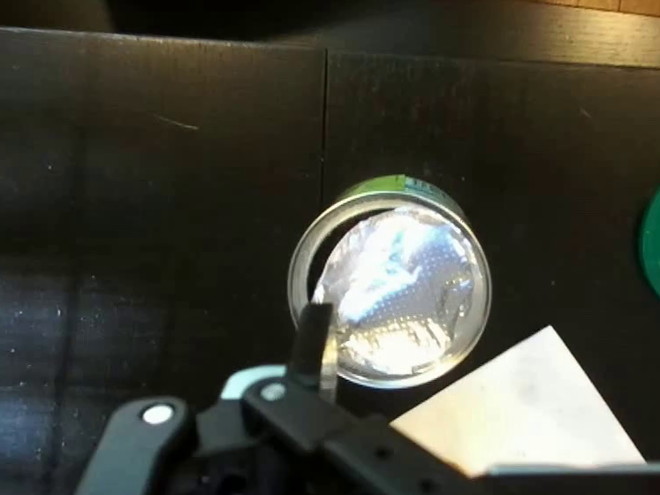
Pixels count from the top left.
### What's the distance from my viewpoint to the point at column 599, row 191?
approximately 0.305 m

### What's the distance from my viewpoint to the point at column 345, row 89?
approximately 0.312 m

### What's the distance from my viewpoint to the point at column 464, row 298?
approximately 0.254 m

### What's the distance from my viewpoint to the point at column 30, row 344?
approximately 0.371 m

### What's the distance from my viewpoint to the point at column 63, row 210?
approximately 0.351 m

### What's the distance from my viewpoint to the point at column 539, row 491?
approximately 0.087 m

